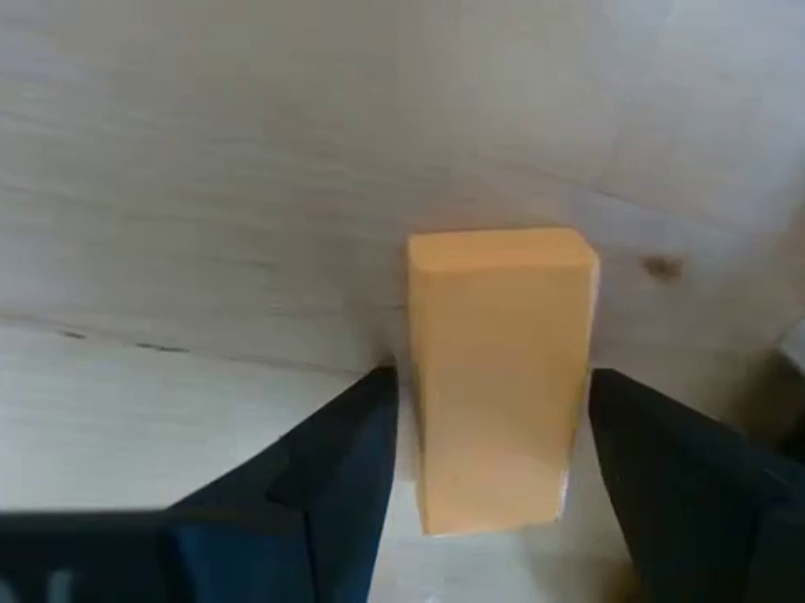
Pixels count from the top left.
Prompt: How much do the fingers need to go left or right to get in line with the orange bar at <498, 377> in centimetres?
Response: left 0.2 cm

